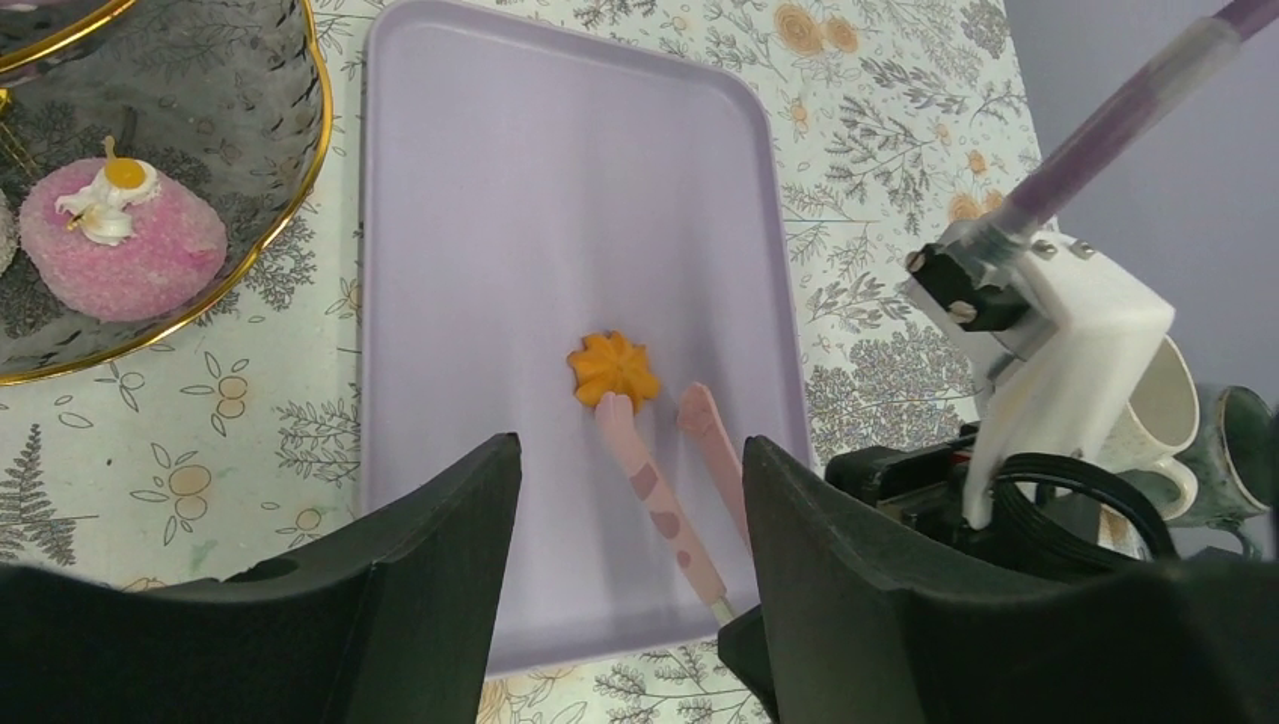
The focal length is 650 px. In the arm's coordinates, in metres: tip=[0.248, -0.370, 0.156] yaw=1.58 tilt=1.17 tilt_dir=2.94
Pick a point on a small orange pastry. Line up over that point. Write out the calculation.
Small orange pastry: at (610, 365)
Where the gripper would land: (482, 488)
Offset right in the image ≈ 0.056 m
Offset up in the image ≈ 0.059 m
Image right, in the arm's axes = (cos(yaw), sin(yaw)) = (cos(1.58), sin(1.58)) = (-0.009, 1.000)
Image up, in the arm's axes = (-sin(yaw), cos(yaw)) = (-1.000, -0.009)
Move = offset right * image right + offset up * image up = 0.056 * (-0.009, 1.000) + 0.059 * (-1.000, -0.009) = (-0.060, 0.055) m
New position = tip + move = (0.248, -0.370) + (-0.060, 0.055) = (0.188, -0.315) m
Length of the move = sqrt((-0.060)^2 + 0.055^2) = 0.081 m
Already lined up (within 0.02 m)? 0.081 >= 0.02, so no
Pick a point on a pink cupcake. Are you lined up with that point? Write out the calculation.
Pink cupcake: at (121, 234)
Where the gripper would land: (482, 488)
Offset right in the image ≈ -0.129 m
Offset up in the image ≈ 0.072 m
Image right, in the arm's axes = (cos(yaw), sin(yaw)) = (cos(1.58), sin(1.58)) = (-0.009, 1.000)
Image up, in the arm's axes = (-sin(yaw), cos(yaw)) = (-1.000, -0.009)
Move = offset right * image right + offset up * image up = -0.129 * (-0.009, 1.000) + 0.072 * (-1.000, -0.009) = (-0.071, -0.130) m
New position = tip + move = (0.248, -0.370) + (-0.071, -0.130) = (0.177, -0.500) m
Length of the move = sqrt((-0.071)^2 + (-0.130)^2) = 0.148 m
Lined up (within 0.02 m)? 0.148 >= 0.02, so no
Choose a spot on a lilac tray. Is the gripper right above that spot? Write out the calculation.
Lilac tray: at (570, 184)
Where the gripper would land: (482, 488)
Offset right in the image ≈ 0.034 m
Offset up in the image ≈ 0.154 m
Image right, in the arm's axes = (cos(yaw), sin(yaw)) = (cos(1.58), sin(1.58)) = (-0.009, 1.000)
Image up, in the arm's axes = (-sin(yaw), cos(yaw)) = (-1.000, -0.009)
Move = offset right * image right + offset up * image up = 0.034 * (-0.009, 1.000) + 0.154 * (-1.000, -0.009) = (-0.154, 0.033) m
New position = tip + move = (0.248, -0.370) + (-0.154, 0.033) = (0.094, -0.337) m
Length of the move = sqrt((-0.154)^2 + 0.033^2) = 0.157 m
Lined up (within 0.02 m)? 0.157 >= 0.02, so no
